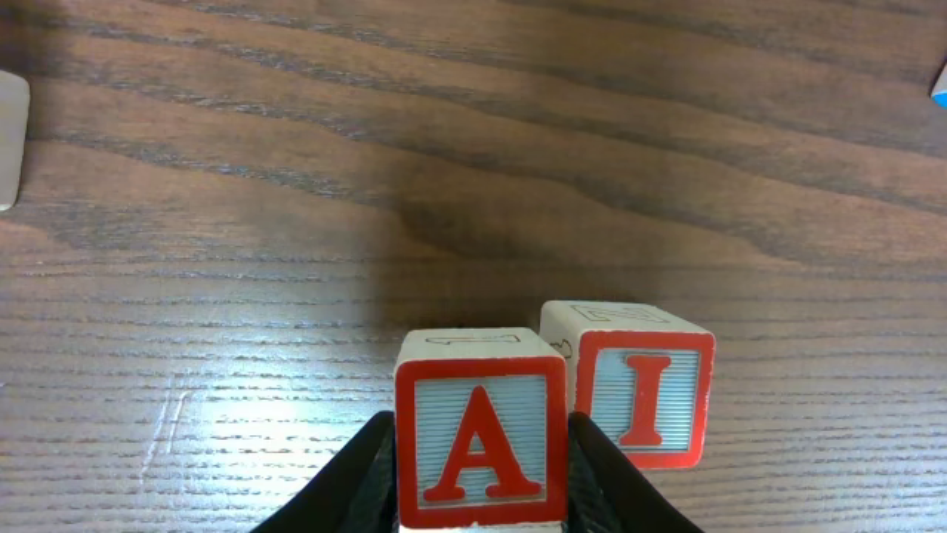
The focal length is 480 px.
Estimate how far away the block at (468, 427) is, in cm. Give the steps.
Real size ~ 2.9 cm
Edge pixels: (397, 430), (565, 424)
Apparent size = sqrt((565 - 397)**2 + (430 - 424)**2) = 168 px
Depth = focal length * real size / apparent size = 480 * 2.9 / 168 = 8.3 cm
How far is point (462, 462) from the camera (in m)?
0.080
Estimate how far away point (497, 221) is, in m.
0.121
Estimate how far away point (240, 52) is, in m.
0.109
